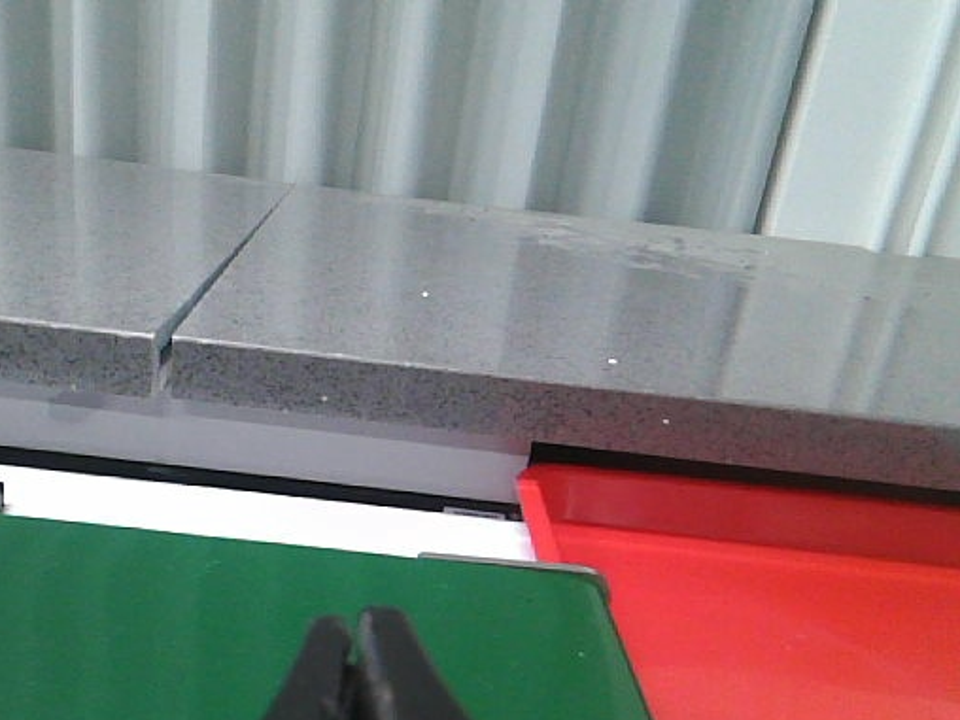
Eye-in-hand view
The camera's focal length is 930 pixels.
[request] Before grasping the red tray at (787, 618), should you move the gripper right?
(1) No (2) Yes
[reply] (2) Yes
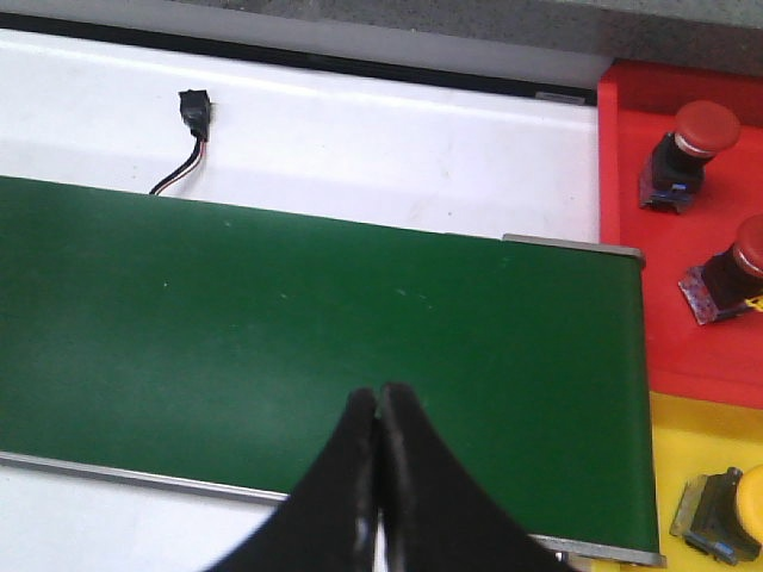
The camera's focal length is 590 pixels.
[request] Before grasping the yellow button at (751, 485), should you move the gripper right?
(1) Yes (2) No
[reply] (1) Yes
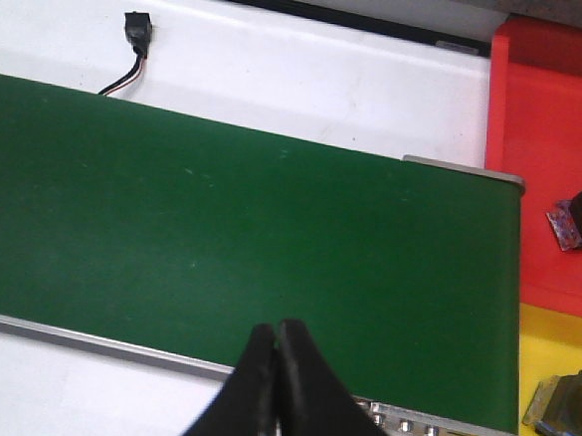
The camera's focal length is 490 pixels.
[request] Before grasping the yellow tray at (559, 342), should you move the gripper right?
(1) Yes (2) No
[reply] (1) Yes
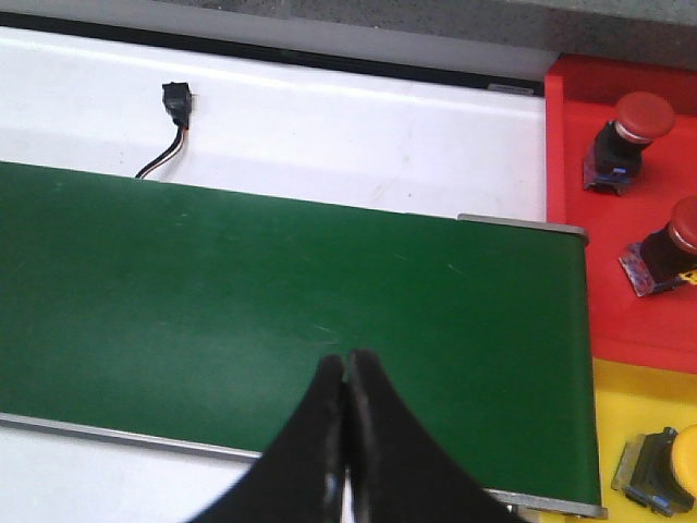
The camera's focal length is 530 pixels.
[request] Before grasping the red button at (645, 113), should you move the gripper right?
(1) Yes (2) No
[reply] (1) Yes
